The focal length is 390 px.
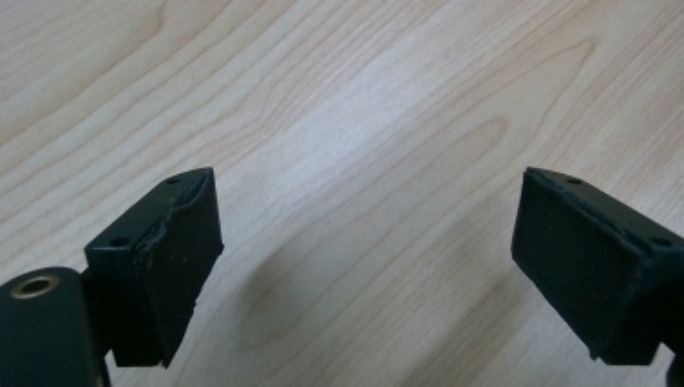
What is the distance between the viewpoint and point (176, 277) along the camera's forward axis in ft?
0.25

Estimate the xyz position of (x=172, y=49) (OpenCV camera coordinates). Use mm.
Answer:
(-66, -56, 153)

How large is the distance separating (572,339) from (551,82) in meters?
0.08

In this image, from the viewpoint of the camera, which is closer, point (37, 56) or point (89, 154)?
point (89, 154)

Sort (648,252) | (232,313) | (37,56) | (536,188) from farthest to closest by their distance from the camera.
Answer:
(37,56), (232,313), (536,188), (648,252)

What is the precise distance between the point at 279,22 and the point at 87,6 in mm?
85

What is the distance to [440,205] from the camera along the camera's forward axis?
0.393 ft

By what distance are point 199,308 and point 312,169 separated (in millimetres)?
54

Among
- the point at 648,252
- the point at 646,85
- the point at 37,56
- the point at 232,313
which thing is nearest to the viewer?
the point at 648,252

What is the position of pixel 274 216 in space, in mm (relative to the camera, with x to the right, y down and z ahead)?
(-21, 7, 122)

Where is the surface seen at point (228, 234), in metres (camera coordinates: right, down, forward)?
(-0.035, 0.013, 0.121)

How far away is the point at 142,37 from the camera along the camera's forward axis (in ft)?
0.52

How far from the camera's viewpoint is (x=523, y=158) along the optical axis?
125 mm

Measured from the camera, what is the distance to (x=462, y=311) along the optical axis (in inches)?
4.22

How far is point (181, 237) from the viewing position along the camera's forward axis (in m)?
0.08

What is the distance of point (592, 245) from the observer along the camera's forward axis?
72mm

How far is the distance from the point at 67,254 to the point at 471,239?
4.87 inches

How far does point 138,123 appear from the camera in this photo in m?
0.14

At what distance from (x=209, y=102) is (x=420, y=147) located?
3.02 inches

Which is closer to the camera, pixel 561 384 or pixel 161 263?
pixel 161 263

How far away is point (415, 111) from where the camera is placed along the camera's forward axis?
0.13 metres

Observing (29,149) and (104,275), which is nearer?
(104,275)

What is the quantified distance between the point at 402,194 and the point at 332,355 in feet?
0.17
